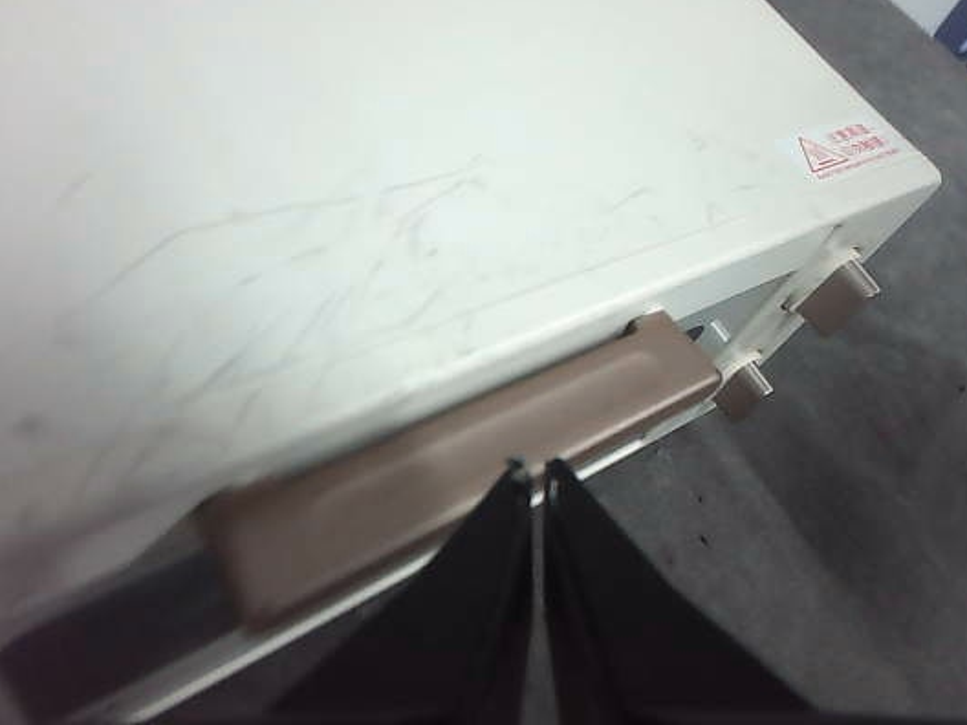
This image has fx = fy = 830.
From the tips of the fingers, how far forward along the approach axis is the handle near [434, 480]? Approximately 44 mm
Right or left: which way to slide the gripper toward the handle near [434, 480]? Left
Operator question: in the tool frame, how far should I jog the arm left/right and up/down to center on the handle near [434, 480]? Left: 23 mm / down: 34 mm
